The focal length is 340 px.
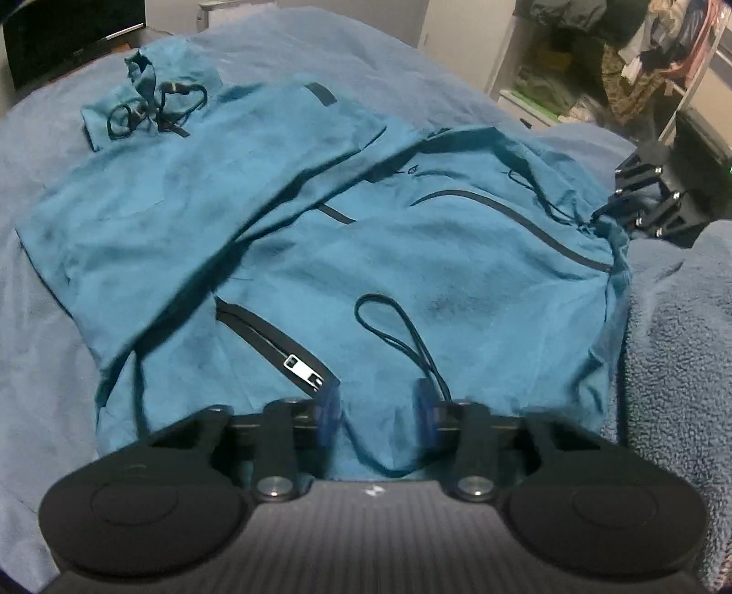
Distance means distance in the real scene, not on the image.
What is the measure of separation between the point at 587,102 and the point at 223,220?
79.36 inches

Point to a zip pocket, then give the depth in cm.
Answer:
[284,352], 20.7 cm

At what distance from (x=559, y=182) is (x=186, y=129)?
0.552 meters

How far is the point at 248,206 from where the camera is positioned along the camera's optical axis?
31.3 cm

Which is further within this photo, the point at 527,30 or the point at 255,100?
the point at 527,30

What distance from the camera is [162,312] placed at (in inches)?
8.93

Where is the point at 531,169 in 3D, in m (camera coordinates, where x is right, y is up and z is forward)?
(0.208, 0.175, 0.387)

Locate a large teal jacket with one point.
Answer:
(366, 255)

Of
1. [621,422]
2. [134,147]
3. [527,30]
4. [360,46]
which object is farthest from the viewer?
[527,30]

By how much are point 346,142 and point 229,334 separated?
1.085ft

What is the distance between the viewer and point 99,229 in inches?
11.26

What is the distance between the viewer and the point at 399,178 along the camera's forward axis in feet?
1.358

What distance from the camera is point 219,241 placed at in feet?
0.911

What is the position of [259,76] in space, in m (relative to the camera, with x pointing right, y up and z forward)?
(-0.235, 0.470, 0.564)

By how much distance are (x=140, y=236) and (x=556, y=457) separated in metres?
0.392

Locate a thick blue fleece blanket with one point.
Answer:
(676, 343)

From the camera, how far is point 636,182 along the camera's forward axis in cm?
28.5

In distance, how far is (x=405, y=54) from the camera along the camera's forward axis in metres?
0.682

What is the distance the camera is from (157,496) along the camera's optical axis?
48mm

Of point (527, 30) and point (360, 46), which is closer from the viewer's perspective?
point (360, 46)

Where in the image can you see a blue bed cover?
(41, 320)
